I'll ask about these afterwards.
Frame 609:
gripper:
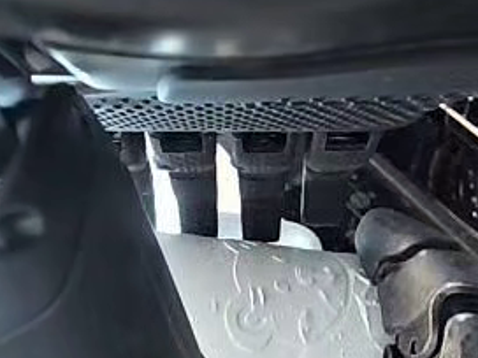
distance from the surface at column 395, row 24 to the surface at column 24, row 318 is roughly 4.8 cm
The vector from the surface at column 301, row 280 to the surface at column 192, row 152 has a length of 4.3 cm.
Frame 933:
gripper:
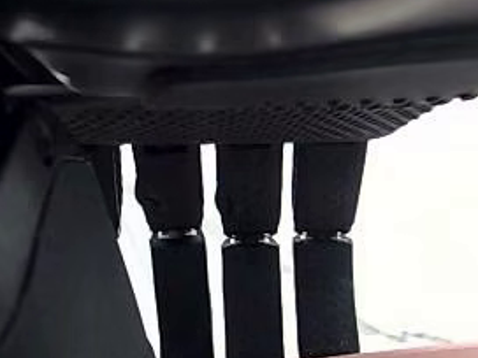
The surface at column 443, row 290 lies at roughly 50.3 cm from the camera.
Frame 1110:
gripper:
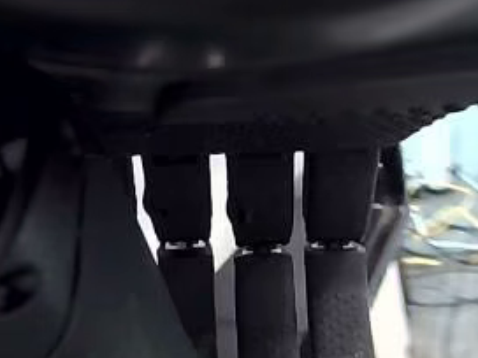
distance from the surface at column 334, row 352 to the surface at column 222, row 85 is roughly 9.6 cm
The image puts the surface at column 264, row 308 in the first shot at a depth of 13.2 cm.
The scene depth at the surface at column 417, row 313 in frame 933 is 50.2 cm.
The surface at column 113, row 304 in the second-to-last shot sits 7.1 cm from the camera.
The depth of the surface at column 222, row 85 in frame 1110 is 6.1 cm.
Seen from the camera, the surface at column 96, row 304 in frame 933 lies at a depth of 6.7 cm.
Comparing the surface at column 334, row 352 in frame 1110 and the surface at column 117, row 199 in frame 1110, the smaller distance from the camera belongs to the surface at column 117, row 199 in frame 1110.
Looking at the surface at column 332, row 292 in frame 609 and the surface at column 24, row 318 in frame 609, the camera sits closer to the surface at column 24, row 318 in frame 609.
